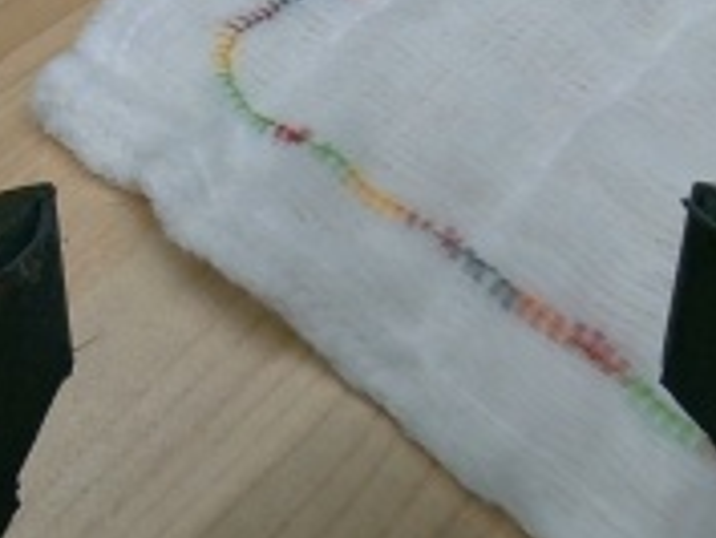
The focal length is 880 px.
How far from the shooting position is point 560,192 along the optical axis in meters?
0.160

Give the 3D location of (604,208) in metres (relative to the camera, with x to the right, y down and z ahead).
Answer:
(0.044, -0.011, 0.159)

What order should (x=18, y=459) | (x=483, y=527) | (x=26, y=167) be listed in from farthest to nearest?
1. (x=26, y=167)
2. (x=483, y=527)
3. (x=18, y=459)

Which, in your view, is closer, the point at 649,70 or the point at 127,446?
the point at 127,446

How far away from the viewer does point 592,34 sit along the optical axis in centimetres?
17.8

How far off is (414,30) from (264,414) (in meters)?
0.085

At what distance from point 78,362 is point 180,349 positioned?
17 mm

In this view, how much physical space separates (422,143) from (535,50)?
0.033 m

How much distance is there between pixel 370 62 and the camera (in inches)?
6.85

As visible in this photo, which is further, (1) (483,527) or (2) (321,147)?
(2) (321,147)

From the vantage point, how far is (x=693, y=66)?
6.89 inches

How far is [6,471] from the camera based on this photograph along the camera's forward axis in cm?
8.2

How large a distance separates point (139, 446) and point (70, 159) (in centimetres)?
5.8

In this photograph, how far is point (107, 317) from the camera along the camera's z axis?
0.146 m

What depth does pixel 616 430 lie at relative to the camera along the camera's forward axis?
0.139 metres

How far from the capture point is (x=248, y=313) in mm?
147

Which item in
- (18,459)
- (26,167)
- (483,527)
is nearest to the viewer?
(18,459)

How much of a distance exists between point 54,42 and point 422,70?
7.5 cm

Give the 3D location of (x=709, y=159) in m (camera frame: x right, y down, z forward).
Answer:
(0.064, -0.020, 0.164)

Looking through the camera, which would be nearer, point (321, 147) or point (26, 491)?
point (26, 491)

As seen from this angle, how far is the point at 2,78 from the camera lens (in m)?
0.171

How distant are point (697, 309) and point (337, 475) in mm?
62

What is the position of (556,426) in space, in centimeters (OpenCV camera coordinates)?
(3.1, 2.5, 13.9)
